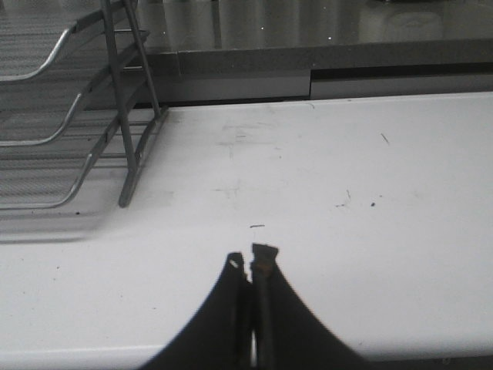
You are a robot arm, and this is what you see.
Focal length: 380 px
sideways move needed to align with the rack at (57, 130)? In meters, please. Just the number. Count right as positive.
-0.175
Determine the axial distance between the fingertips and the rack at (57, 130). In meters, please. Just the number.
0.242
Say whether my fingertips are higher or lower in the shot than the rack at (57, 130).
lower
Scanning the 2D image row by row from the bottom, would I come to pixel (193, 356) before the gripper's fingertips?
yes
